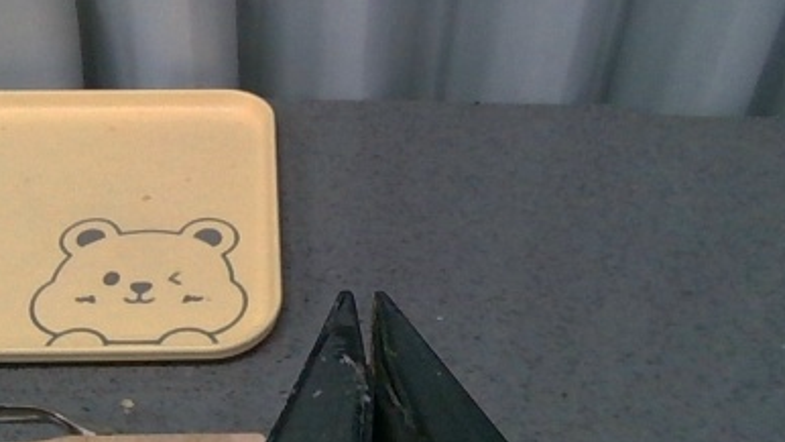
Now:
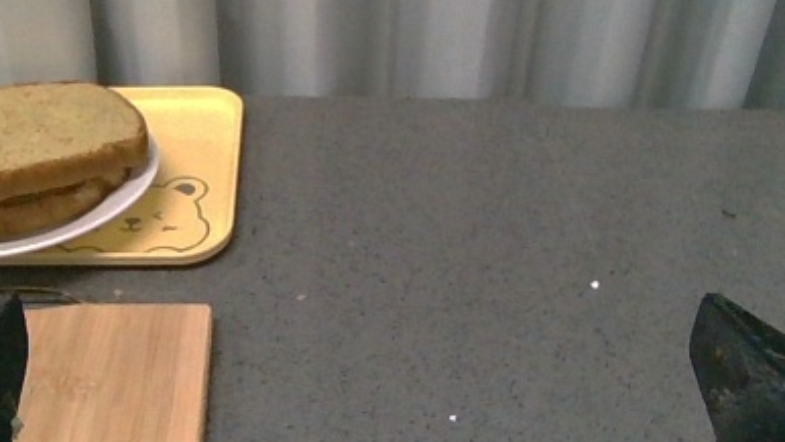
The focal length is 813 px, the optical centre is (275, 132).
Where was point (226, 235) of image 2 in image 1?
[273, 311]
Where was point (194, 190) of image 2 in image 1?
[220, 239]
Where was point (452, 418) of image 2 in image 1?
out of view
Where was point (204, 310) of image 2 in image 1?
out of view
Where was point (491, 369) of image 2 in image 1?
out of view
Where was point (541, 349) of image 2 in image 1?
out of view
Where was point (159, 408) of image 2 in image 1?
out of view
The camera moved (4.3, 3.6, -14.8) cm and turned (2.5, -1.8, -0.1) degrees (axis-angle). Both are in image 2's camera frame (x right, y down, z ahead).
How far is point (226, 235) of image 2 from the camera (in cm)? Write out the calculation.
Same point in image 1: (273, 311)
Lens distortion: small
Corrected for the turn = (273, 311) rotated by (-2.5, 1.8, 0.1) degrees = (298, 349)
Shift in y = 349 - 235 = 114 px
Pixels from centre = 349 - 132 = 217 px
Depth = (focal length · move down - pixels from centre · move ahead) / shift = (813 · 3.6 - 217 · (-14.8)) / 114 = (2926.8 - (-3211.6)) / 114 = 6138.4 / 114 = 53.8 cm
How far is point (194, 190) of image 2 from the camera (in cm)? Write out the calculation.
Same point in image 1: (220, 239)
Lens distortion: small
Corrected for the turn = (220, 239) rotated by (-2.5, 1.8, 0.1) degrees = (245, 275)
Shift in y = 275 - 190 = 85 px
Pixels from centre = 275 - 132 = 143 px
Depth = (focal length · move down - pixels from centre · move ahead) / shift = (813 · 3.6 - 143 · (-14.8)) / 85 = (2926.8 - (-2116.4)) / 85 = 5043.2 / 85 = 59.3 cm
